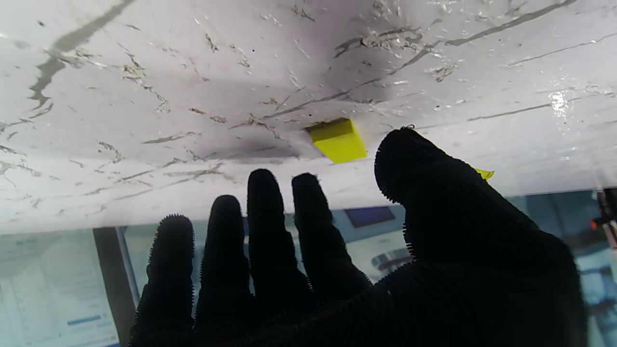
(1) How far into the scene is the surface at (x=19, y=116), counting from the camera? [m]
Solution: Looks like 0.084 metres.
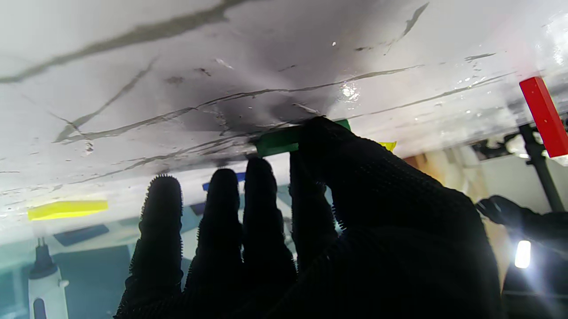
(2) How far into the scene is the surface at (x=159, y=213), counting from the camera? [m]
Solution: Looks like 0.104 metres.
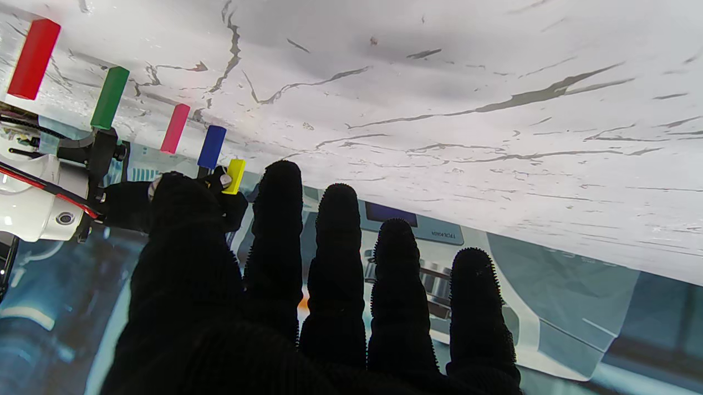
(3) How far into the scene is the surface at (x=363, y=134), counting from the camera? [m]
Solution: Looks like 0.206 metres.
